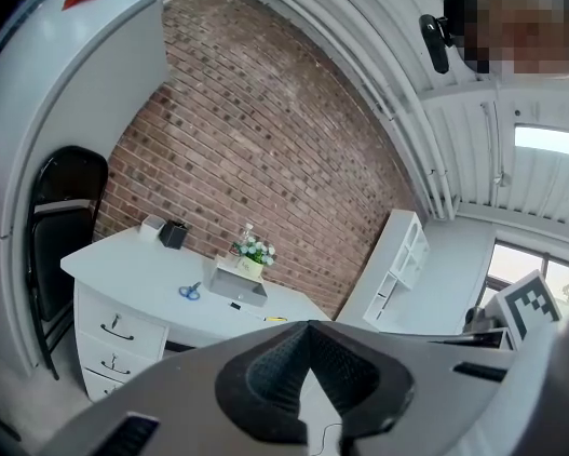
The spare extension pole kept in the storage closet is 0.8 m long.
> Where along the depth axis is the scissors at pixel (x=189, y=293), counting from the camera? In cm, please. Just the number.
48.8
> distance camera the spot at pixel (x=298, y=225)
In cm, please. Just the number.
116.9
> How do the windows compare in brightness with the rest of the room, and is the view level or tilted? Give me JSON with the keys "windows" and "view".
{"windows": "brighter than the rest of the room", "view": "tilted"}
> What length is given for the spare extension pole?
The spare extension pole is given as 0.8 m long.
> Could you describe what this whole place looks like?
It is an indoor room with a brick wall and a white ribbed ceiling, seen at a tilt through a wide lens. A white desk with drawers stands against the wall, holding a flower pot, blue-handled scissors and a few other small things. A black gripper reaches in from the bottom over a pale surface, and there are white shelves and windows towards the right.
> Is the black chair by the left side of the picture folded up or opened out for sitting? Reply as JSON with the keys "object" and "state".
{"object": "black chair", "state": "folded"}
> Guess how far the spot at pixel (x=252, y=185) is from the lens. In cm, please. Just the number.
98.8
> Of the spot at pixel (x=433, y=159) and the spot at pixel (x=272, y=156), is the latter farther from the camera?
no
